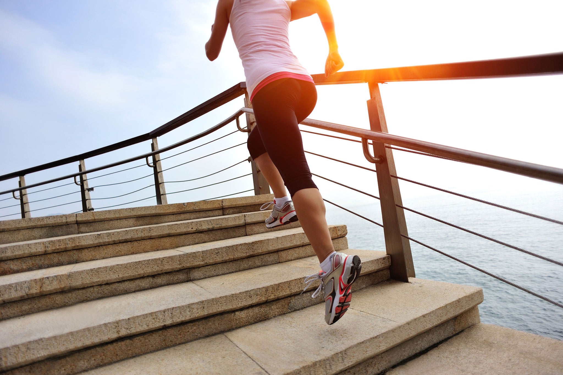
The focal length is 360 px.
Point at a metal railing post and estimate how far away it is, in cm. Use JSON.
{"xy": [389, 195], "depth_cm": 174.2}
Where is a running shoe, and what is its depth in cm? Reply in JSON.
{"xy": [336, 285], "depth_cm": 115.6}
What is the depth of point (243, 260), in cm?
182.6
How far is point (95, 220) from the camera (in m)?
2.394
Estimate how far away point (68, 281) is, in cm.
146.9
